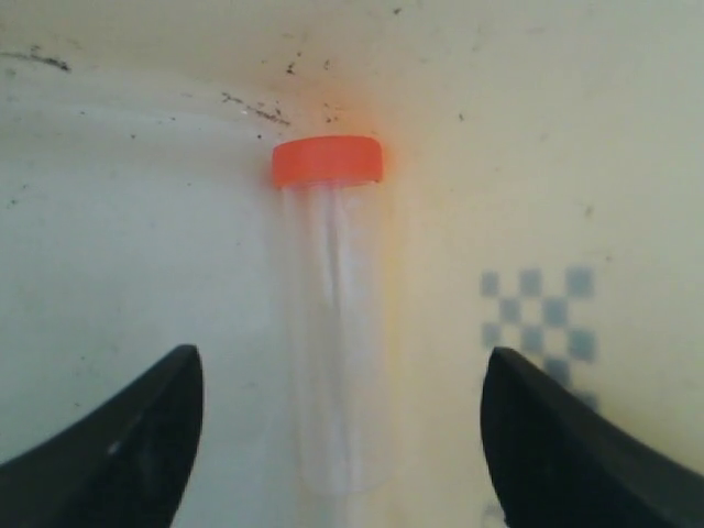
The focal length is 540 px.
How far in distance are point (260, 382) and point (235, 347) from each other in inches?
0.51

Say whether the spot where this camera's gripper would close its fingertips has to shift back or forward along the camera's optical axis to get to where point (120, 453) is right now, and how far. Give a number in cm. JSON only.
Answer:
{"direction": "back", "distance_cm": 4.3}

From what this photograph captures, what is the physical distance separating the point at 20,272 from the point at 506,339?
0.125 m

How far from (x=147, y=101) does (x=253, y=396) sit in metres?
0.092

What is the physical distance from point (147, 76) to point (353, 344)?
0.327 ft

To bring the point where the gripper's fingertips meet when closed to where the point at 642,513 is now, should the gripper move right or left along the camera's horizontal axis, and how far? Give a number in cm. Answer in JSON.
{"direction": "right", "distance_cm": 3.5}

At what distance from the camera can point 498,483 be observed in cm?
11.2

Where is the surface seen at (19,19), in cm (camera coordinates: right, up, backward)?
(-7.9, 5.3, -13.0)

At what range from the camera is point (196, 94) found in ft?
0.530

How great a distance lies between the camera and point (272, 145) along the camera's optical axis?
0.559 ft

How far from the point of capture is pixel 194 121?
0.162 metres

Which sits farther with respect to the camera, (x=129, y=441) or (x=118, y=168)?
(x=118, y=168)

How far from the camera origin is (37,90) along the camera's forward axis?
14.7cm

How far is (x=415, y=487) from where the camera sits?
0.162 metres

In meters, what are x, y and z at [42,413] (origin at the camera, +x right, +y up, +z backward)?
(-0.080, -0.045, -0.143)

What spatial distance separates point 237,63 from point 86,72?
0.041 metres

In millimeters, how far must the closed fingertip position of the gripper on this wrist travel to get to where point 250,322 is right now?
53

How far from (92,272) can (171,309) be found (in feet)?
0.076

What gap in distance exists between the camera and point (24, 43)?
13.9 cm

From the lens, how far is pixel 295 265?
169 millimetres

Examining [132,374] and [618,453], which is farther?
[132,374]

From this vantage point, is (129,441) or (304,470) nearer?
(129,441)

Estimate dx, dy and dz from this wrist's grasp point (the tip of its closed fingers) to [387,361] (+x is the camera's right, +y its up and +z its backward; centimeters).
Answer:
(1.2, -0.6, -5.0)

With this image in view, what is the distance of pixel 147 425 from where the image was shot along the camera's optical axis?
88 mm

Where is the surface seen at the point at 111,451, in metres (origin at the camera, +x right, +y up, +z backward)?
(-0.033, -0.029, -0.075)
